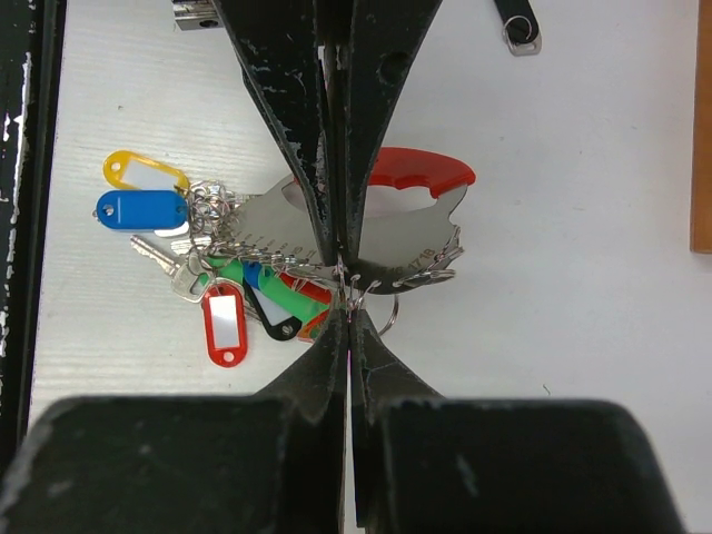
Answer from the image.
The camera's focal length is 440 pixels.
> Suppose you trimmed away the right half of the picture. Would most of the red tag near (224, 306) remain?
yes
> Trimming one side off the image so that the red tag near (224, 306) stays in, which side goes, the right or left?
right
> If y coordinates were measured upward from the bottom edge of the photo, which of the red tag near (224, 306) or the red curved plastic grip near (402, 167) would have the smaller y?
the red tag
